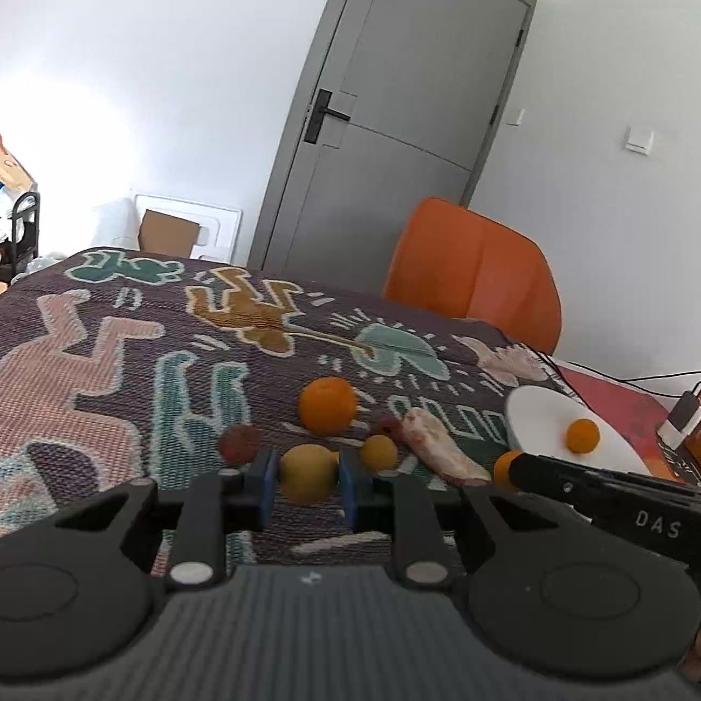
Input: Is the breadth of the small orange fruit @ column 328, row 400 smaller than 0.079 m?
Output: Yes.
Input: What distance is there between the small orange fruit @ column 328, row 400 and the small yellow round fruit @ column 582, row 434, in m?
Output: Around 0.282 m, point to point.
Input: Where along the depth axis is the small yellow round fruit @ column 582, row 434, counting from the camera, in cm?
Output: The depth is 34.0 cm.
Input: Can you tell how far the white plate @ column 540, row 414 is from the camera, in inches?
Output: 14.2 in.
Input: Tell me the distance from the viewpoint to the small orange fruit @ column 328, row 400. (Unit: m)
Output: Around 0.270 m.
